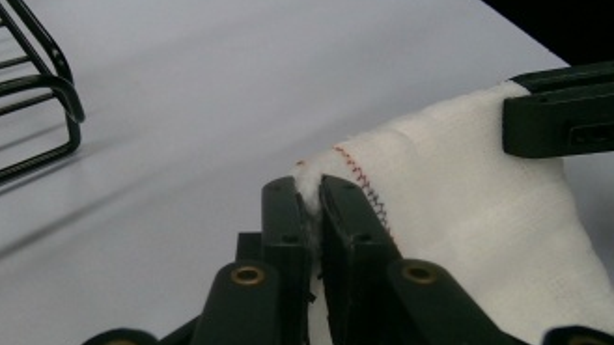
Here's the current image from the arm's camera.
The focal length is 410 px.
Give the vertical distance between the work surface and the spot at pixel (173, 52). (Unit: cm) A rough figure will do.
about 0cm
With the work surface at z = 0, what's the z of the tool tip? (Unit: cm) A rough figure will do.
about 4cm
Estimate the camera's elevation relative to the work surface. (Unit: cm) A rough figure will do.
about 14cm
